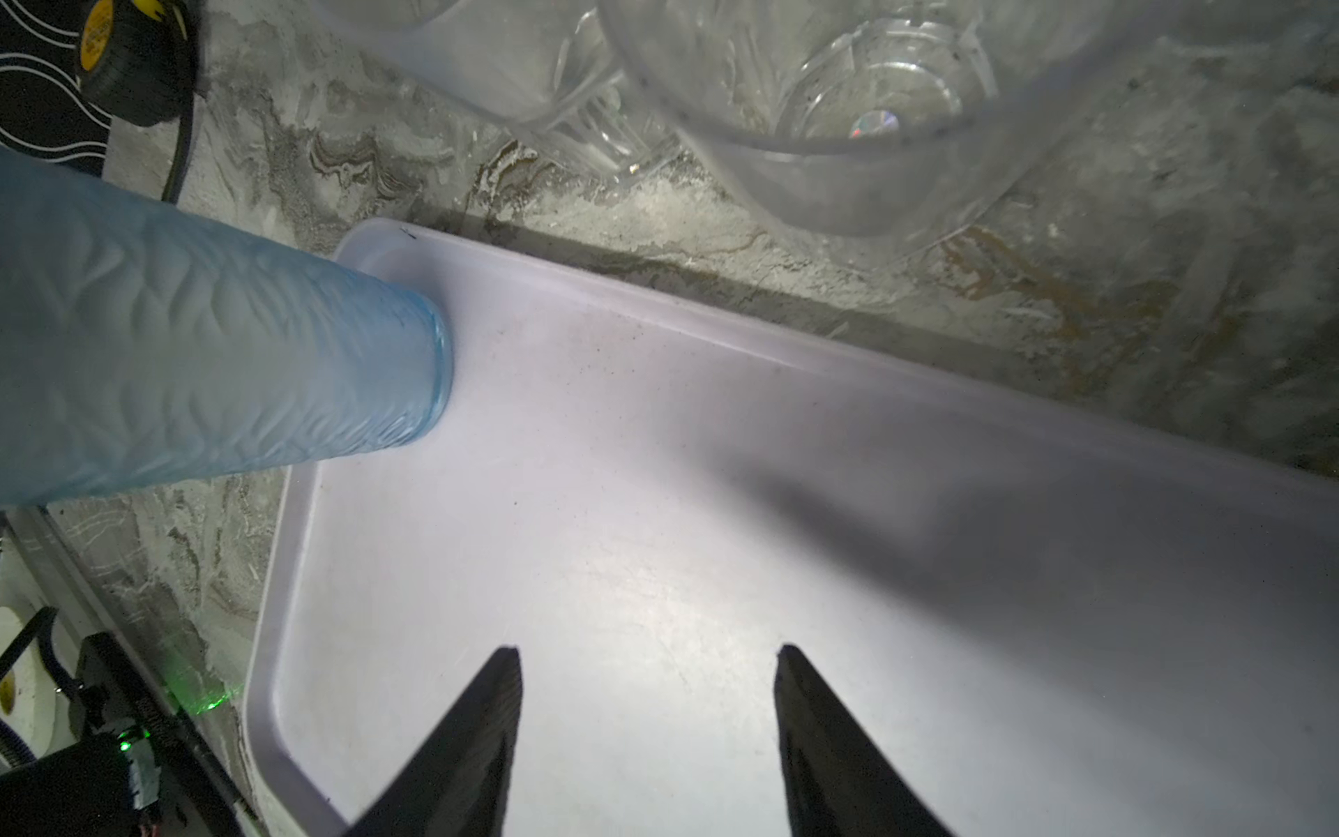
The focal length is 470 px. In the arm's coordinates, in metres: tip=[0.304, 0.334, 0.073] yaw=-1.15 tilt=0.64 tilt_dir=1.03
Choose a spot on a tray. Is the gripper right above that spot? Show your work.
Tray: at (653, 507)
Spot straight below the gripper: (725, 589)
Error right in the image ≈ -0.025 m
Error up in the image ≈ 0.022 m
Image right, in the arm's axes = (cos(yaw), sin(yaw)) = (cos(-1.15), sin(-1.15)) = (0.408, -0.913)
Image up, in the arm's axes = (-sin(yaw), cos(yaw)) = (0.913, 0.408)
Move = error right * image right + error up * image up = -0.025 * (0.408, -0.913) + 0.022 * (0.913, 0.408) = (0.010, 0.032) m
Target = tip + move = (0.304, 0.334) + (0.010, 0.032) = (0.314, 0.366) m
Length of the move = sqrt(0.010^2 + 0.032^2) = 0.034 m
Lined up (within 0.02 m)? 0.034 >= 0.02, so no
